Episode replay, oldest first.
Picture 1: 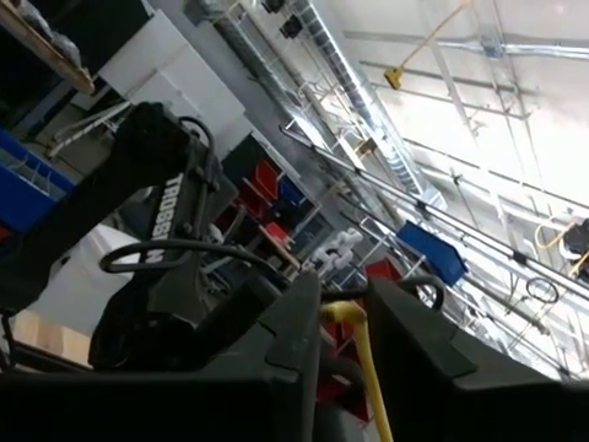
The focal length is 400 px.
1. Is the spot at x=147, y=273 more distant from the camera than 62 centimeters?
No
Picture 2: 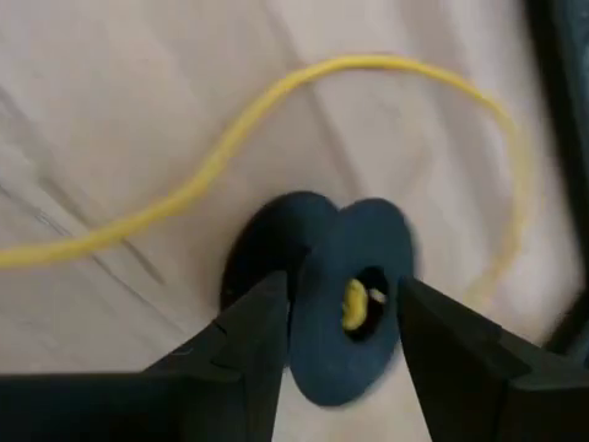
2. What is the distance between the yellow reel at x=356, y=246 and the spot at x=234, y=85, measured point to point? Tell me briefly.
7 centimeters or so.
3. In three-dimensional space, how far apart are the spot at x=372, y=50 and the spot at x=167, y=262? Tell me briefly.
Approximately 12 centimeters.
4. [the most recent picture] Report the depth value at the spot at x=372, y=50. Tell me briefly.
Around 16 centimeters.
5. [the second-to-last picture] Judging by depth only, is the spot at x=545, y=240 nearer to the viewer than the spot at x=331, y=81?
Yes
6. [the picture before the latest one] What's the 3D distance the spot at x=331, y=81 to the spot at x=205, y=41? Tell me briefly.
Best guess: 162 centimeters.
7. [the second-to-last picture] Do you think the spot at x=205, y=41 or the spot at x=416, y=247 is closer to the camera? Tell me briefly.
The spot at x=416, y=247 is in front.
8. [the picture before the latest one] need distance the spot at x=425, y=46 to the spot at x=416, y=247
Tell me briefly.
Roughly 189 centimeters.
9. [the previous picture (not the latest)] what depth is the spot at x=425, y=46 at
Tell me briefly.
The depth is 360 centimeters.
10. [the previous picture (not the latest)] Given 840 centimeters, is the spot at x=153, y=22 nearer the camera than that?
Yes
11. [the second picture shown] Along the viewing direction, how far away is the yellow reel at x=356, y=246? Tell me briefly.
Estimated at 13 centimeters.
